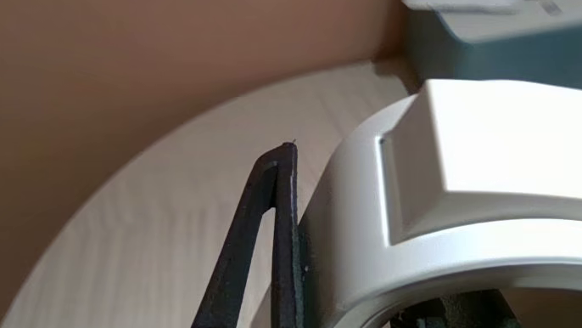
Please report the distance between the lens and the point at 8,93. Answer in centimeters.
around 46.9 centimeters
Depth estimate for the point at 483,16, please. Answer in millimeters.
around 433 millimeters
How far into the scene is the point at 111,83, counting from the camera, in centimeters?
around 49.0 centimeters
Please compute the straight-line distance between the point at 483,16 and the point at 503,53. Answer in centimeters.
around 3.2 centimeters
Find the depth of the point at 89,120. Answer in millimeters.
around 513 millimeters
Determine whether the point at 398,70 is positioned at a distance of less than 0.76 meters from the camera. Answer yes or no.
yes
